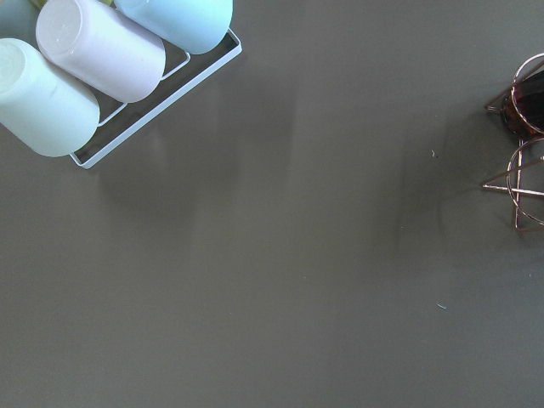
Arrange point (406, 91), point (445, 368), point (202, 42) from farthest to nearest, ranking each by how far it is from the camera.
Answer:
point (406, 91) → point (445, 368) → point (202, 42)

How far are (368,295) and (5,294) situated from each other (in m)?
0.388

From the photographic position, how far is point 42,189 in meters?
0.439

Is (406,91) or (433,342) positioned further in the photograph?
(406,91)

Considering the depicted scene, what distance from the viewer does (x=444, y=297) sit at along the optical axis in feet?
1.354

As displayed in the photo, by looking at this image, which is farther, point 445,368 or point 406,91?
point 406,91

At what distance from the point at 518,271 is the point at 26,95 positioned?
48.4cm

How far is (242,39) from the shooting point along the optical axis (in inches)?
17.99

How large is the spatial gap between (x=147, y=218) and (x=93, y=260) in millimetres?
73

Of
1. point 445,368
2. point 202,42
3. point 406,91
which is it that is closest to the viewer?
point 202,42

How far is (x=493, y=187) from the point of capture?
42.5 cm

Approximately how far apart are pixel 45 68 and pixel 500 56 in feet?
1.512

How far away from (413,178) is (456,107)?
0.311 ft

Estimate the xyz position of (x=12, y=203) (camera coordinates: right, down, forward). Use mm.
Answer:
(-289, -3, 437)

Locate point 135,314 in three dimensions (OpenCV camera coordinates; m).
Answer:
(-0.144, 0.115, 0.418)

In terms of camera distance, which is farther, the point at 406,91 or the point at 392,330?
the point at 406,91

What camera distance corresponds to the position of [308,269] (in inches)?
16.53

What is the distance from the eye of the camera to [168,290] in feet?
1.380

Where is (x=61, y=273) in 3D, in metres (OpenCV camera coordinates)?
(-0.227, 0.072, 0.426)

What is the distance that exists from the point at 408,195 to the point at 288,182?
0.130 m

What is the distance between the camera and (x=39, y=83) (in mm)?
301

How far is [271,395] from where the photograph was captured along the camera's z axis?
403 mm

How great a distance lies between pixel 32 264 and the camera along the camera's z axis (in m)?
0.428
